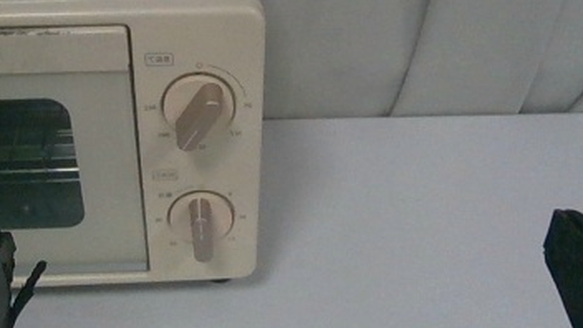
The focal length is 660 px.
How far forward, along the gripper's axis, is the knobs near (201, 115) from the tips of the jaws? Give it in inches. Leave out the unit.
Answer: 7.7
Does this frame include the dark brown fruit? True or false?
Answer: False.
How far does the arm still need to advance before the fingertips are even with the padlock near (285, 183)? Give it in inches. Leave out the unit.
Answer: Not in the image.
